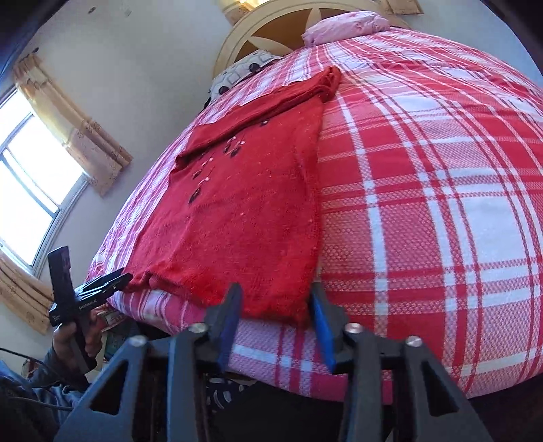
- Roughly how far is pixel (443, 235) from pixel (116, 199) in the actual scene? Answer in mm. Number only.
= 1904
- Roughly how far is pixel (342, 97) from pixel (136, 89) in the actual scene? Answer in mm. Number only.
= 2317
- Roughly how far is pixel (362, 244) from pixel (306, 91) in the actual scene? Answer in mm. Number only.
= 286
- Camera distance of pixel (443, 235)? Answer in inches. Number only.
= 3.6
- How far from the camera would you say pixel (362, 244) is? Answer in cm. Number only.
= 12.0
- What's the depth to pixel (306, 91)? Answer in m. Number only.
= 0.279
